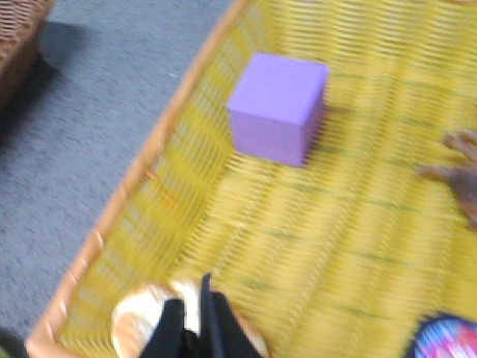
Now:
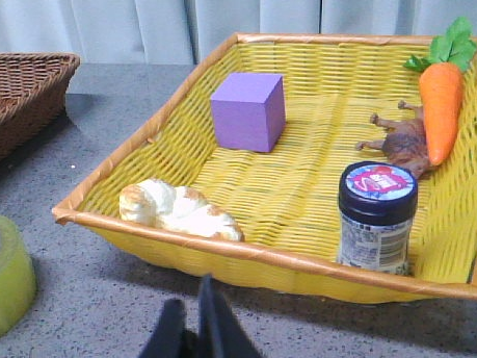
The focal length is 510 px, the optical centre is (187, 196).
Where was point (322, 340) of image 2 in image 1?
out of view
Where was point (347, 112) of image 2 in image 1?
[406, 97]
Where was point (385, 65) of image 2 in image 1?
[464, 29]
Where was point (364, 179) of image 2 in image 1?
out of view
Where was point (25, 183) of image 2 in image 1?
out of view
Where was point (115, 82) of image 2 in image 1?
[102, 2]
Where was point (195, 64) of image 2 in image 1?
out of view
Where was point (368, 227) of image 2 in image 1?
out of view
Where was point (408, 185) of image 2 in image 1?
out of view
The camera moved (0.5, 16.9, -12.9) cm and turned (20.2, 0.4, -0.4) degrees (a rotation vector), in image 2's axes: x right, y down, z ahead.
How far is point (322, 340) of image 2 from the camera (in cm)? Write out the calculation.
Match in image 1: out of view, so can't triangulate
Depth ~ 33.6 cm
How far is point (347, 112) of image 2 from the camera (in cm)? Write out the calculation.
Match in image 1: (406, 97)
Lens distortion: small
Without the rotation = (406, 97) rotated by (-20.2, -0.4, 0.4) degrees = (401, 280)
Disparity in y = 280 - 112 = 168 px
Pixels from centre = 280 - 196 = 84 px
Depth = (focal length * move down - pixels from centre * move ahead) / disparity = (510 * 16.9 - 84 * (-12.9)) / 168 = (8619 - (-1083.6)) / 168 = 9702.6 / 168 = 57.8 cm
